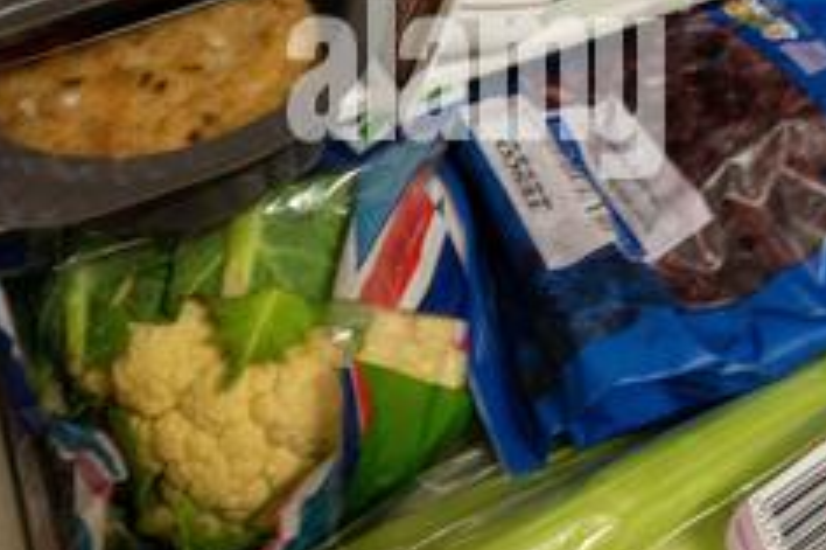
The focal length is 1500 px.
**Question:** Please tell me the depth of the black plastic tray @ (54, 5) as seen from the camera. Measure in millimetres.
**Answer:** 443

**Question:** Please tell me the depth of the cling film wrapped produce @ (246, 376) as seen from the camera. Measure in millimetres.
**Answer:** 527

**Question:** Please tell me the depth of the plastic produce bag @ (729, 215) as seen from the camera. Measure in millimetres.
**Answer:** 566

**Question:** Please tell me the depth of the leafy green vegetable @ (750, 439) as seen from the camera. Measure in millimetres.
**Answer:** 536

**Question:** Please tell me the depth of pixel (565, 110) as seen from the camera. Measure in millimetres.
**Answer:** 592

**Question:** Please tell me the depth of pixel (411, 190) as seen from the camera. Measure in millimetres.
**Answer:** 561

